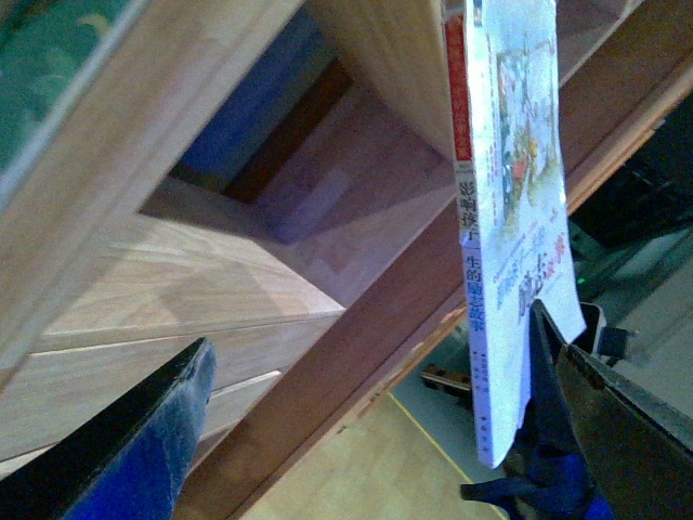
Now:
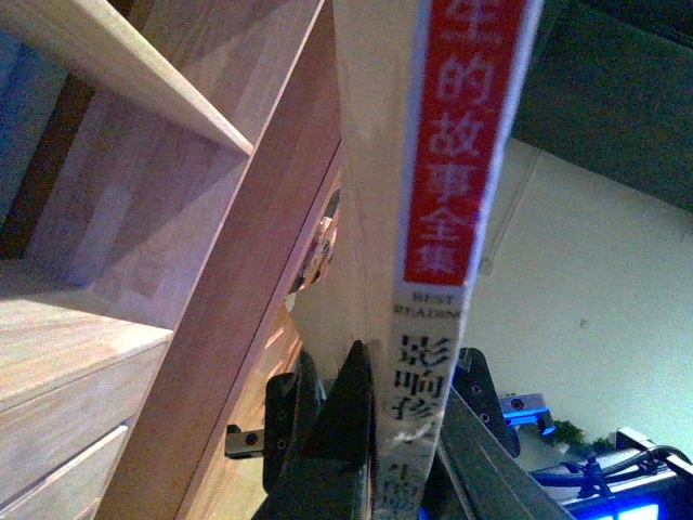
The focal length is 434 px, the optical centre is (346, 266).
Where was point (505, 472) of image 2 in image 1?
on the gripper
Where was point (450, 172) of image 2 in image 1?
moved
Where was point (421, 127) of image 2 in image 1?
moved
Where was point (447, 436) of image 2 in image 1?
on the gripper
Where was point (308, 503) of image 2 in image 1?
on the gripper
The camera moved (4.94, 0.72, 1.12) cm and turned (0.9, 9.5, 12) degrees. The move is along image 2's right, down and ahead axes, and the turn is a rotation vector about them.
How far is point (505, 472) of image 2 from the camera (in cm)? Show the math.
In image 1: it moves with the camera, so can't triangulate
Estimated depth ~ 6.2 cm
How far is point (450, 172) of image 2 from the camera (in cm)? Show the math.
In image 1: it moved, so can't triangulate
Estimated depth ~ 4.9 cm
